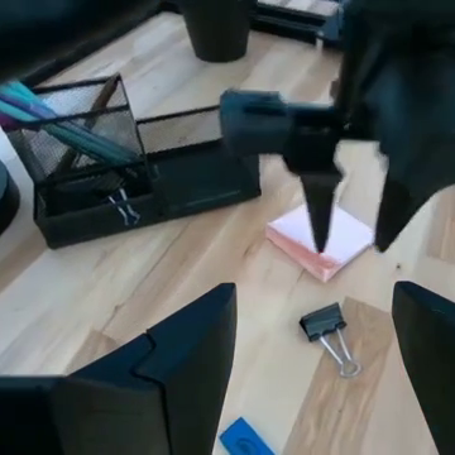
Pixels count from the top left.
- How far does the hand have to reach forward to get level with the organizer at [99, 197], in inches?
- 11.2 in
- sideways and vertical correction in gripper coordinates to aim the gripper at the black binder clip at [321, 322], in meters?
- Right: 0.021 m, then down: 0.122 m
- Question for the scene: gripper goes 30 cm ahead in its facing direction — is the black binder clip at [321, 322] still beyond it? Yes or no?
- No
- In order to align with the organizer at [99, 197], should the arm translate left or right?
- Left
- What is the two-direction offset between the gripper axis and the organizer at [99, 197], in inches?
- Left: 7.4 in, then down: 1.9 in
